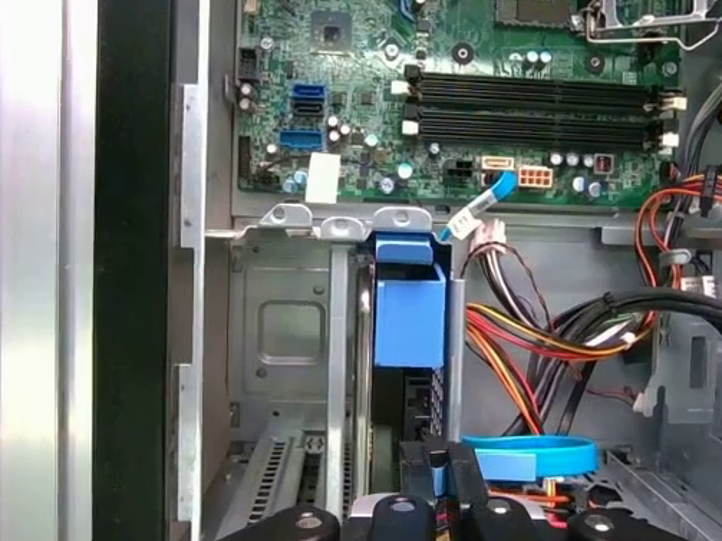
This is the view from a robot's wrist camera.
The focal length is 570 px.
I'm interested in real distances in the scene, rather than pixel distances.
<question>If I drew a straight line from the spot at pixel [115, 487] to the spot at pixel [289, 119], how long would it be? Round it.</question>
<answer>~20 cm.</answer>
<question>what depth is the spot at pixel [372, 323] at
Round it.</question>
<answer>~18 cm.</answer>
<question>i need the depth for the spot at pixel [240, 253]
Round it.</question>
<answer>~32 cm.</answer>
